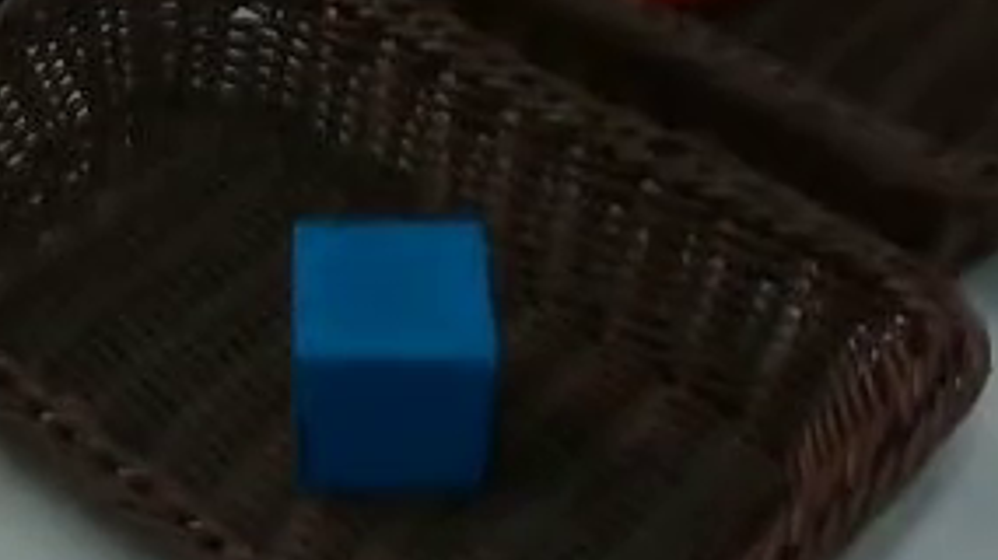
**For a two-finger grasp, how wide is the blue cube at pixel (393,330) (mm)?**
It measures about 49 millimetres.

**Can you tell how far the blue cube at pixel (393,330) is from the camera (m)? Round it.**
Its depth is about 0.52 metres.

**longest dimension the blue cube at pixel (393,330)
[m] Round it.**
I'd put the blue cube at pixel (393,330) at 0.07 metres.

